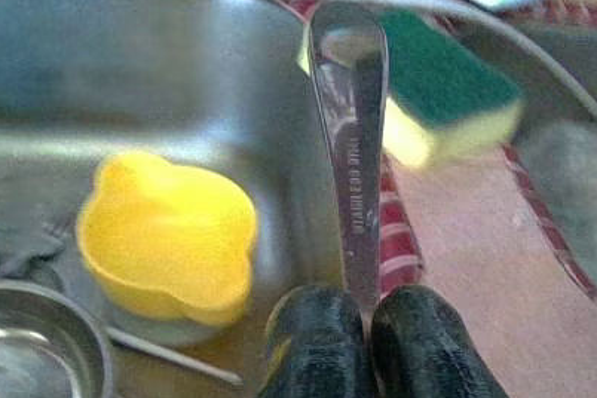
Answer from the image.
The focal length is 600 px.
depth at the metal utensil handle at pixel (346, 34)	0.138m.
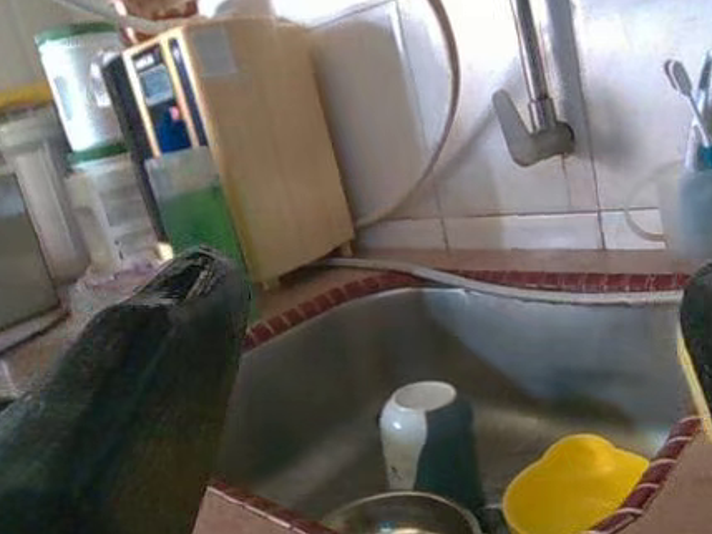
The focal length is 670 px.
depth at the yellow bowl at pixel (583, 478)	0.478m.
